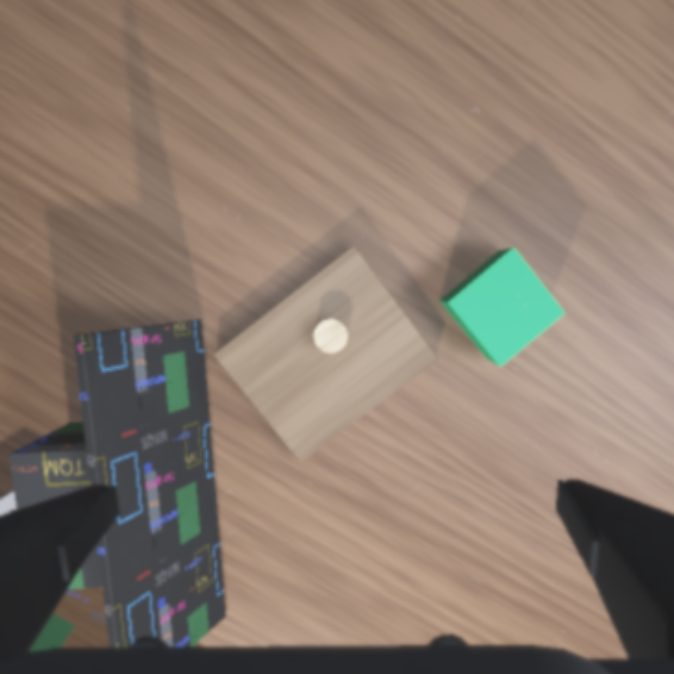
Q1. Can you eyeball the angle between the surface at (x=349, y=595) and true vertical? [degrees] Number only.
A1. 90

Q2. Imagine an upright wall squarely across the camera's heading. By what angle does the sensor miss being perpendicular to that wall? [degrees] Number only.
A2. 5

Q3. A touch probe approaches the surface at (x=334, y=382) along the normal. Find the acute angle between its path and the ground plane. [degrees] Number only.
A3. 90

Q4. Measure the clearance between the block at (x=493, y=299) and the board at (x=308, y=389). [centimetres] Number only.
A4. 2

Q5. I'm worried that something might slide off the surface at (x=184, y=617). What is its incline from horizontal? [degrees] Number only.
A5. 67

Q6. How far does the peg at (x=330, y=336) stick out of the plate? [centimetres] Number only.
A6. 1

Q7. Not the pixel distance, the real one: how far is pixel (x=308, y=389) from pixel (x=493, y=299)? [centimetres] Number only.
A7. 11

